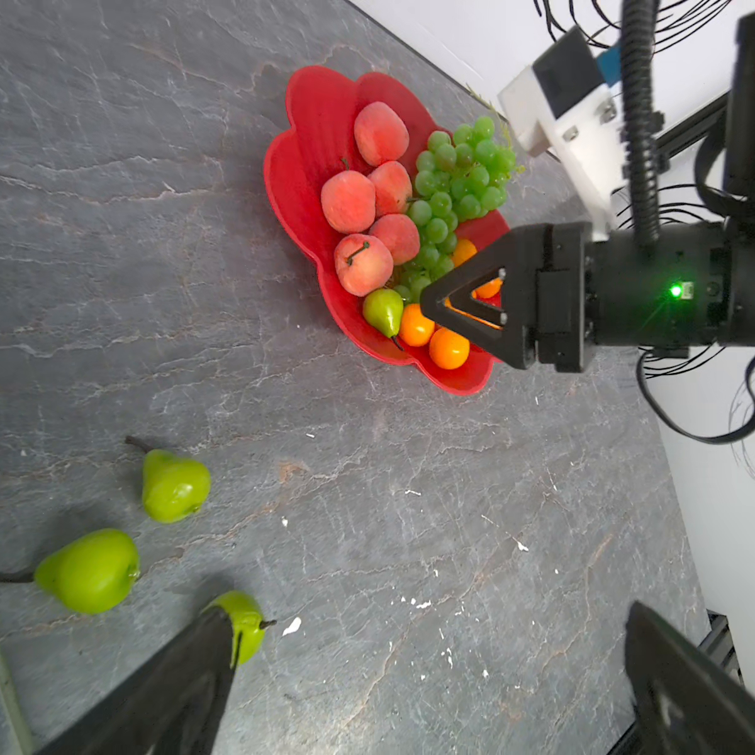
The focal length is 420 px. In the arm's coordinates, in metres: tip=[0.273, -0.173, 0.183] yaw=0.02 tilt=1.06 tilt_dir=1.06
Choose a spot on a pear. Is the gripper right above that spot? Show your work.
Pear: pixel (177, 480)
Going straight down, the gripper lands at: (201, 591)
Error right in the image ≈ -0.026 m
Error up in the image ≈ 0.046 m
Image right, in the arm's axes = (cos(yaw), sin(yaw)) = (cos(0.02), sin(0.02)) = (1.000, 0.020)
Image up, in the arm's axes = (-sin(yaw), cos(yaw)) = (-0.020, 1.000)
Move = error right × image right + error up × image up = -0.026 × (1.000, 0.020) + 0.046 × (-0.020, 1.000) = (-0.027, 0.045) m
New position = tip + move = (0.273, -0.173) + (-0.027, 0.045) = (0.246, -0.128) m
Distance to move = √((-0.027)² + 0.045²) = 0.052 m
Lined up (within 0.02 m)? 0.052 ≥ 0.02, so no
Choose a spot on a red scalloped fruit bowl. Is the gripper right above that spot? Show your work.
Red scalloped fruit bowl: pixel (323, 98)
Going straight down, the gripper lands at: (201, 591)
Error right in the image ≈ 0.014 m
Error up in the image ≈ 0.307 m
Image right, in the arm's axes = (cos(yaw), sin(yaw)) = (cos(0.02), sin(0.02)) = (1.000, 0.020)
Image up, in the arm's axes = (-sin(yaw), cos(yaw)) = (-0.020, 1.000)
Move = error right × image right + error up × image up = 0.014 × (1.000, 0.020) + 0.307 × (-0.020, 1.000) = (0.008, 0.307) m
New position = tip + move = (0.273, -0.173) + (0.008, 0.307) = (0.281, 0.134) m
Distance to move = √(0.008² + 0.307²) = 0.307 m
Lined up (within 0.02 m)? 0.307 ≥ 0.02, so no
